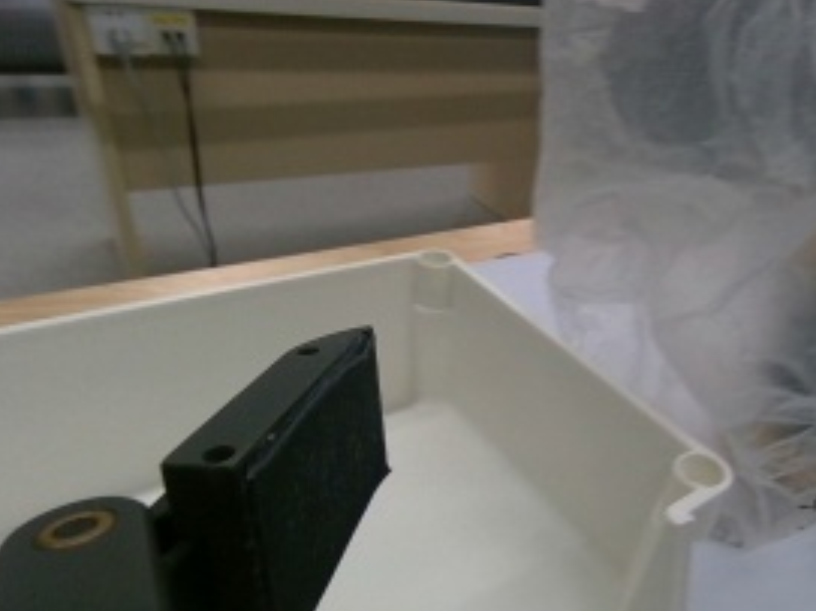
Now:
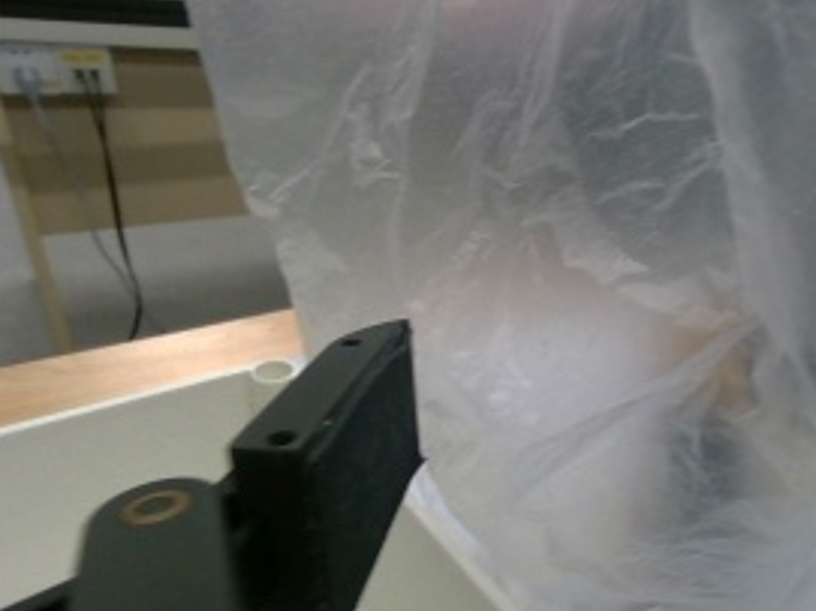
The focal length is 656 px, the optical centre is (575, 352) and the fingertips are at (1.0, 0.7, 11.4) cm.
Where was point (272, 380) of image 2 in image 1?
[438, 264]
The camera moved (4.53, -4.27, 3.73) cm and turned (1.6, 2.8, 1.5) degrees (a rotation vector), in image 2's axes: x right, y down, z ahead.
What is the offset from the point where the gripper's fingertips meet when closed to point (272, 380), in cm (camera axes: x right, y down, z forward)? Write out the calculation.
Match in image 1: (438, 264)
Lens distortion: small
Without the rotation = (438, 264) rotated by (-1.6, -2.8, -1.5) degrees = (403, 286)
Disparity in x = 403 - 272 = 131 px
Pixels from centre = 403 - 575 = -172 px
Depth = (focal length × move right - pixels from centre × move ahead) / disparity = (656 × 4.53 - (-172) × 3.73) / 131 = (2971.68 - (-641.56)) / 131 = 3613.24 / 131 = 27.6 cm
Right of the camera = (x - centre x) × depth / focal length = (272 - 575) × 27.6 / 656 = -12.7 cm
Down from the camera = (y - centre y) × depth / focal length = (380 - 352) × 27.6 / 656 = 1.2 cm
From the fingertips = (right, down, depth) - fingertips = (-12.7, 1.2, 27.6) - (1.0, 0.7, 11.4) = (-13.7, 0.5, 16.2) cm
Would the fingertips close on that exact spot? no
